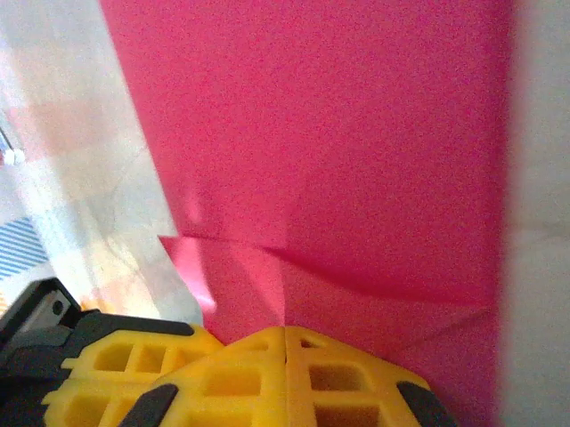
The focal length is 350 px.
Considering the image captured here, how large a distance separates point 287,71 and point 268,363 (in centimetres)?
5.6

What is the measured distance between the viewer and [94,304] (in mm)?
349

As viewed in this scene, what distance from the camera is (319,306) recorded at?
78mm

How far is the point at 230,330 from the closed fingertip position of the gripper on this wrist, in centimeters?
2.8

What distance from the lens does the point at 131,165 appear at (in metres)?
0.134

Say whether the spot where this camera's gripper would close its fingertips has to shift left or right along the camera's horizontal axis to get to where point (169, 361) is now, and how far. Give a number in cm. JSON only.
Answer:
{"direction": "left", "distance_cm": 3.8}

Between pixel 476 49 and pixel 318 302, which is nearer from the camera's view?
pixel 476 49

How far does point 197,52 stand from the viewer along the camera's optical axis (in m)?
0.078

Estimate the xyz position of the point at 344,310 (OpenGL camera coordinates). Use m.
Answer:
(0.013, -0.020, -0.072)

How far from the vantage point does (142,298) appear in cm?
19.7

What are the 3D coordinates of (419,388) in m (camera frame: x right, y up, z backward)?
(0.024, -0.030, -0.061)

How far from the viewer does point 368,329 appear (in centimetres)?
6.9

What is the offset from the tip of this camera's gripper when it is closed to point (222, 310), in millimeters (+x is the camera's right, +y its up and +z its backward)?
(-20, 4, -20)

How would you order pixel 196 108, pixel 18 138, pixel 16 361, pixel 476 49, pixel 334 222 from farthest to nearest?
1. pixel 18 138
2. pixel 16 361
3. pixel 196 108
4. pixel 334 222
5. pixel 476 49

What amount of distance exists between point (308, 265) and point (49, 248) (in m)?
0.493

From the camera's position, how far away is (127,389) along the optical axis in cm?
10.2

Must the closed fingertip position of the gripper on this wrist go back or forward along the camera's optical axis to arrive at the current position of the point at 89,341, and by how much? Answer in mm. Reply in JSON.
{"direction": "forward", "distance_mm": 23}

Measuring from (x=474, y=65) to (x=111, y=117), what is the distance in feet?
0.411

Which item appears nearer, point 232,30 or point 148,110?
point 232,30

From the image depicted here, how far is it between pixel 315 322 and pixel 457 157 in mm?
50

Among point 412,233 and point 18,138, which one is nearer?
point 412,233

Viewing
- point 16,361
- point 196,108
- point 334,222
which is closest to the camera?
point 334,222

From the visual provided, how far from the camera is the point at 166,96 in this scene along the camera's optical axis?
95 mm

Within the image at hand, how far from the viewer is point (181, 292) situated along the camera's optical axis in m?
0.146

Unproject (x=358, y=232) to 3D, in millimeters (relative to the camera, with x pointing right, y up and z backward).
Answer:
(14, -3, -62)

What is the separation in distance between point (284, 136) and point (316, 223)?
0.018 m

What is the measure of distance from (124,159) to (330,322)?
105 mm
